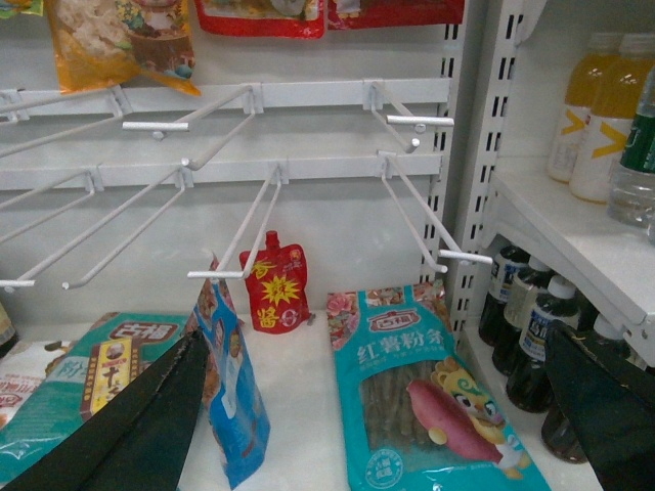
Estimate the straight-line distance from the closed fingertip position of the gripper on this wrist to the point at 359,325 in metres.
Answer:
0.548

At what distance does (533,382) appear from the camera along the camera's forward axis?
0.572 metres

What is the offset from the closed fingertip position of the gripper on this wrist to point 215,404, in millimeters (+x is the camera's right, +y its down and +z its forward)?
(-120, 116, 282)

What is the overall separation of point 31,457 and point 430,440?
41.6cm

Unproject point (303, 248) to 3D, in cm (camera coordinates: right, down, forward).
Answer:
(-5.2, -1.2, 66.1)

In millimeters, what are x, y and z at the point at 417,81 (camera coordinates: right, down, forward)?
(103, -223, 523)

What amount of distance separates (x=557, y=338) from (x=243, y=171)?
512 mm

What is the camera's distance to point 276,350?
25.06 inches

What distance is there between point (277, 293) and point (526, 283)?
1.189 feet

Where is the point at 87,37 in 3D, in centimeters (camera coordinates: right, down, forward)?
(-27.1, -23.9, 44.8)

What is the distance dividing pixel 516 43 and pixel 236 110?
0.372 meters

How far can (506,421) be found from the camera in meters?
0.481

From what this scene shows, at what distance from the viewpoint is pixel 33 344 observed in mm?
630

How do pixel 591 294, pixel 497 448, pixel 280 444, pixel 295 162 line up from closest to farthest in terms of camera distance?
1. pixel 591 294
2. pixel 497 448
3. pixel 280 444
4. pixel 295 162

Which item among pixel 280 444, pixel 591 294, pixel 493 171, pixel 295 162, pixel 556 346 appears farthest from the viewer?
pixel 493 171

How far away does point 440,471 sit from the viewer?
42.1cm

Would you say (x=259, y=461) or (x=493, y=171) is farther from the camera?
(x=493, y=171)

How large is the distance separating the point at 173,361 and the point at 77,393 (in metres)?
0.505

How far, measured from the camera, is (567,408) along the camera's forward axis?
0.303 ft

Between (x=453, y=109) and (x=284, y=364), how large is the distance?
441 millimetres

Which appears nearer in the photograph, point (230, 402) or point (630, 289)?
point (630, 289)

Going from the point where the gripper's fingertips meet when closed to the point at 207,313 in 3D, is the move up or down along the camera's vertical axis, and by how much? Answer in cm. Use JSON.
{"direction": "down", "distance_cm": 3.3}

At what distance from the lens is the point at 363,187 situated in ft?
2.024

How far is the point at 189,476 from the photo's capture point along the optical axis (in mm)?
460

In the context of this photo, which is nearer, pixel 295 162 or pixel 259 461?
pixel 259 461

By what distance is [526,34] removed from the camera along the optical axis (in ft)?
1.631

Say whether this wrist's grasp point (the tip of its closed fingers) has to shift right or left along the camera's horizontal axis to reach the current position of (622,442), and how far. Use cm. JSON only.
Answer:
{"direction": "right", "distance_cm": 4.6}
